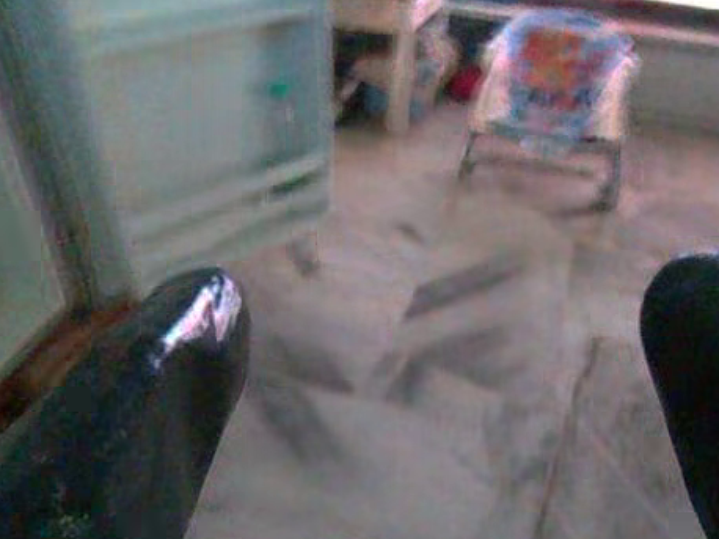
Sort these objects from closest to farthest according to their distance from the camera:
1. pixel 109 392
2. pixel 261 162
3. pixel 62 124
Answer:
pixel 109 392 < pixel 62 124 < pixel 261 162

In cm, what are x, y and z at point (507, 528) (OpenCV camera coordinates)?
(21.7, 37.9, 91.0)

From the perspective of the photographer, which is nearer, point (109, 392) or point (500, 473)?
point (109, 392)

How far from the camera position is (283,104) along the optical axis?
100.4cm

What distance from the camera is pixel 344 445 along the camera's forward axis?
1.026 meters

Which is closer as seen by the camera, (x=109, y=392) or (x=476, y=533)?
(x=109, y=392)

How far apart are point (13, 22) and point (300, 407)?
68.9 cm

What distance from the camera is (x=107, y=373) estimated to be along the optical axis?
72mm

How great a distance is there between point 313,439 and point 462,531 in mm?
278

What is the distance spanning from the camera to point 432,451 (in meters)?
1.015

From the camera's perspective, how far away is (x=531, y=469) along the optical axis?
0.989 meters

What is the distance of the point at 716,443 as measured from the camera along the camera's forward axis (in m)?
0.077

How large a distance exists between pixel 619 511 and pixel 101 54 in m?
0.932

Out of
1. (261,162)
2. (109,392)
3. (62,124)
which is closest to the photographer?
(109,392)

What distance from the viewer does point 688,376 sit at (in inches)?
3.30

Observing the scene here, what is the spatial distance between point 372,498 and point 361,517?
0.116ft

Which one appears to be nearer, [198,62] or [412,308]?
[198,62]

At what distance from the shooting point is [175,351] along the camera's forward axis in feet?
0.253

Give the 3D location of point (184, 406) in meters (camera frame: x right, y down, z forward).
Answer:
(-0.021, 0.017, 0.079)

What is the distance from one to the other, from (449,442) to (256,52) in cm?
67.3

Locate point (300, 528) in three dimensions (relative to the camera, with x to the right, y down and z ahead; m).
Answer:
(-0.084, 0.373, 0.911)

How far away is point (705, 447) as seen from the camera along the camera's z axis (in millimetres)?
80

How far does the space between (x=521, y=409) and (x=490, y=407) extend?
0.055m
